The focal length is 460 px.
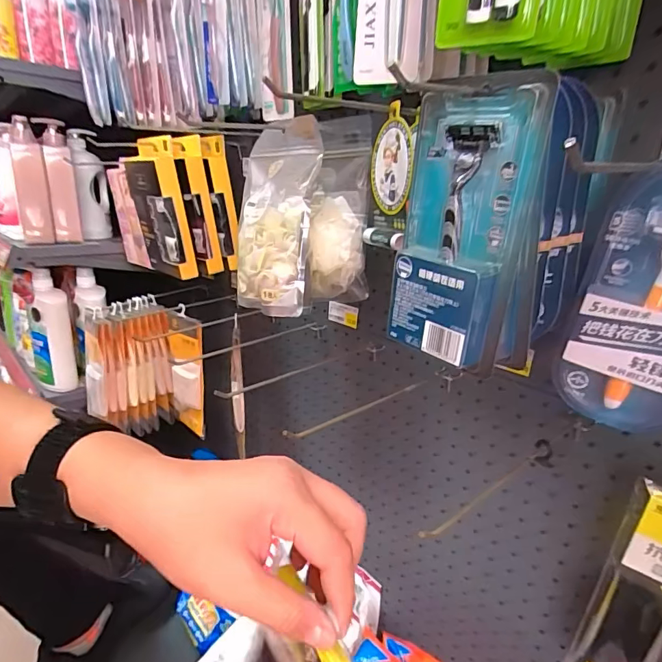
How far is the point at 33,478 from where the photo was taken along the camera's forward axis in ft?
0.820

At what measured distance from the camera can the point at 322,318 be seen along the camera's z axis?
28.72 inches

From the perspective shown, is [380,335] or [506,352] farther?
[380,335]

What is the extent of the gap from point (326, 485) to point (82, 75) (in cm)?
83.6

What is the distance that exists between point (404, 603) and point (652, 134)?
67.0 cm

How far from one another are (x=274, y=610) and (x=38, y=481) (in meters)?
0.151

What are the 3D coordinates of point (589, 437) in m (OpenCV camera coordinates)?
(0.257, 0.107, 0.458)

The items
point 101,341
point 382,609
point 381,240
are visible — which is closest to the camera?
point 381,240

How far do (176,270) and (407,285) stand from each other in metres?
0.504

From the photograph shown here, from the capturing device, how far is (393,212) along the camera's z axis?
0.451 meters

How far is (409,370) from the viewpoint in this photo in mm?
611

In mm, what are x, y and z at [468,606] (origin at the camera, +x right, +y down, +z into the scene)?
(184, 369, 597)

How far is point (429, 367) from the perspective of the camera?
0.584m

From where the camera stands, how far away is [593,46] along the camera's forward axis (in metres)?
0.344

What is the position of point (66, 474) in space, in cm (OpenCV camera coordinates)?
(-14.8, 8.0, 24.7)

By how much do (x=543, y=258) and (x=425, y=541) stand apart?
1.529 feet

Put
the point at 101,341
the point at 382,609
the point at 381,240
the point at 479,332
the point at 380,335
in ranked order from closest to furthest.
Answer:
the point at 479,332 → the point at 381,240 → the point at 380,335 → the point at 382,609 → the point at 101,341

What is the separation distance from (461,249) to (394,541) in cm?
52.6

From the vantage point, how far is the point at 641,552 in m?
0.376

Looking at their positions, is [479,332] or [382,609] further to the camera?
[382,609]

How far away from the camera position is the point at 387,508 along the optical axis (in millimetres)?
688

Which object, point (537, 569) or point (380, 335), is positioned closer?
point (537, 569)

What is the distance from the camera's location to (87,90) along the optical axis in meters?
0.786
